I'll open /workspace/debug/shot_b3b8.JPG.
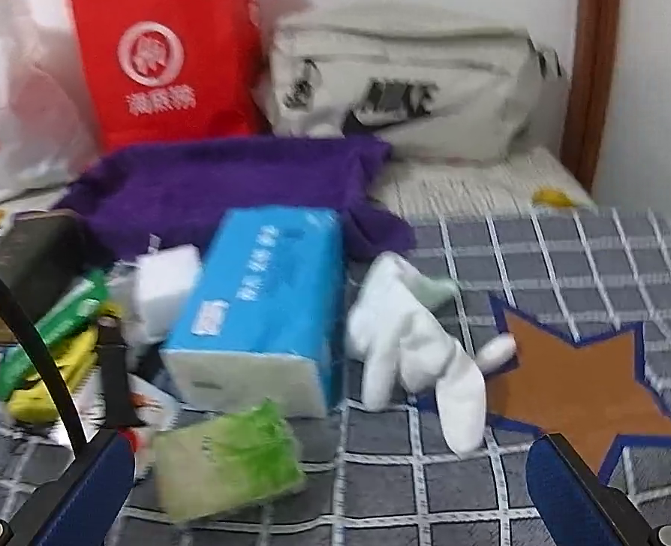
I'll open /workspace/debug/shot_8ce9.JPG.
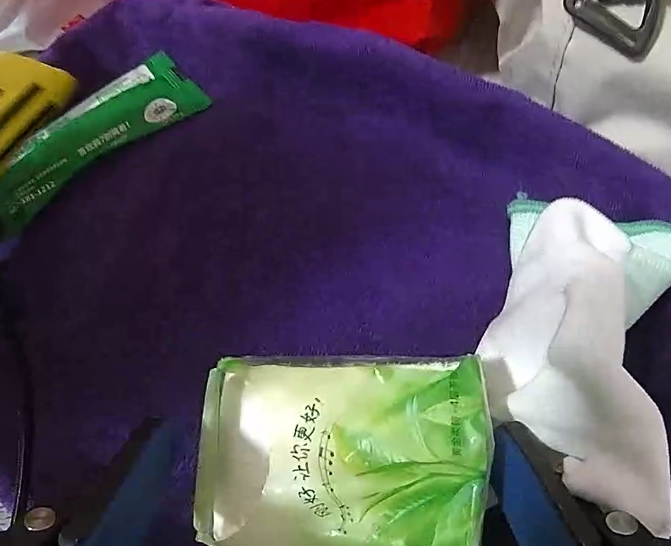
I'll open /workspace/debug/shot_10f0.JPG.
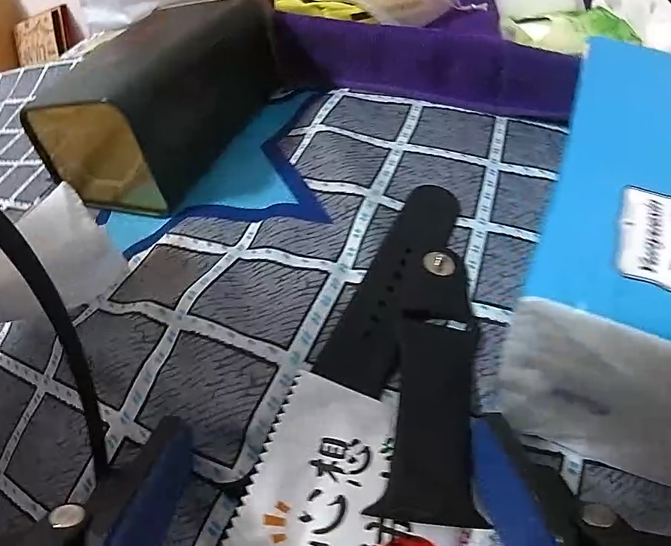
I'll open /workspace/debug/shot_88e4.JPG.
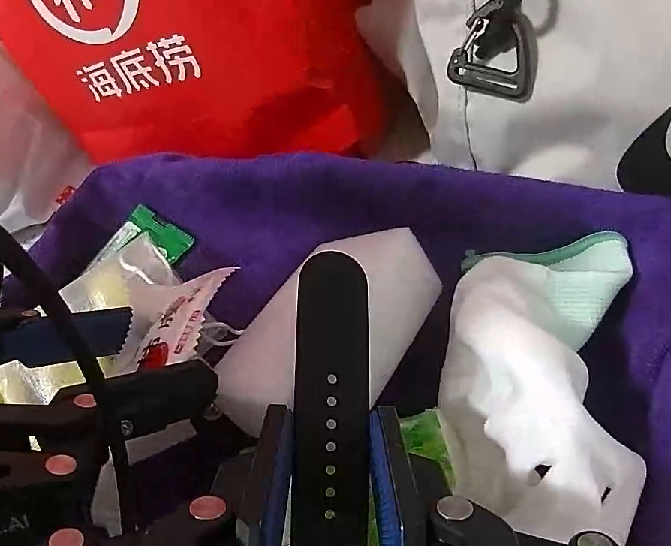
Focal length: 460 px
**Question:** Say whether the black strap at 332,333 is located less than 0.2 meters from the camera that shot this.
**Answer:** Yes

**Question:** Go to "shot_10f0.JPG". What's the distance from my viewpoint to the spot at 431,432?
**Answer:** About 0.113 meters

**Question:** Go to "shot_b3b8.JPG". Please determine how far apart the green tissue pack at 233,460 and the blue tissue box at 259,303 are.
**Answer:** About 0.091 meters

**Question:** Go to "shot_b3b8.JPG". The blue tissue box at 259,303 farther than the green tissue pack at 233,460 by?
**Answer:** About 0.044 meters

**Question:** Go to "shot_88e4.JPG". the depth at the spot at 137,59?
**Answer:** About 0.212 meters

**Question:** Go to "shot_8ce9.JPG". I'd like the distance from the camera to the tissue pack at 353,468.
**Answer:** About 0.101 meters

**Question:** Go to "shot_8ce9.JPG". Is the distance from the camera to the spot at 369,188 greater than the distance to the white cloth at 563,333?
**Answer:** Yes

